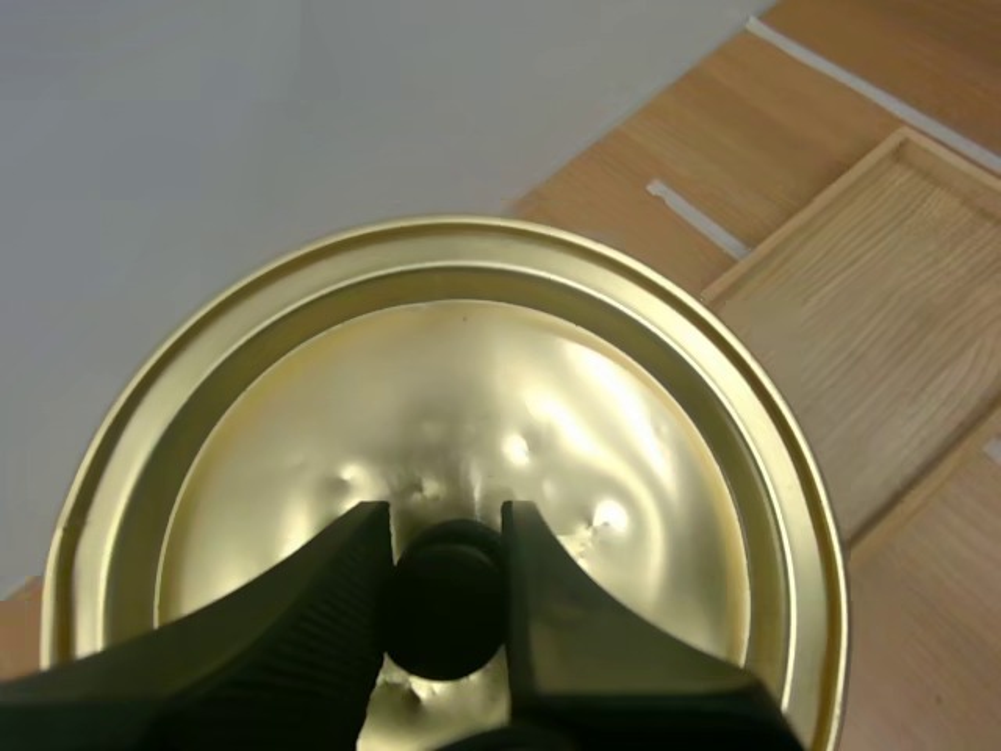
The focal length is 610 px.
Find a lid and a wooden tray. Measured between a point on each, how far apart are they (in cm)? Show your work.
Lid: at (440, 366), depth ≈ 15.0 cm
Wooden tray: at (867, 305), depth ≈ 36.1 cm
Offset in the image plane ≈ 23.4 cm
Depth offset = 36.1 - 15.0 = 21.1 cm
Distance = √(offset in the image plane² + depth offset²) = √(23.4² + 21.1²) = 31.5 cm
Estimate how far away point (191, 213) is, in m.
0.375
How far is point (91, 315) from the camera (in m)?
0.360
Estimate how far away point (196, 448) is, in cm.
14.4
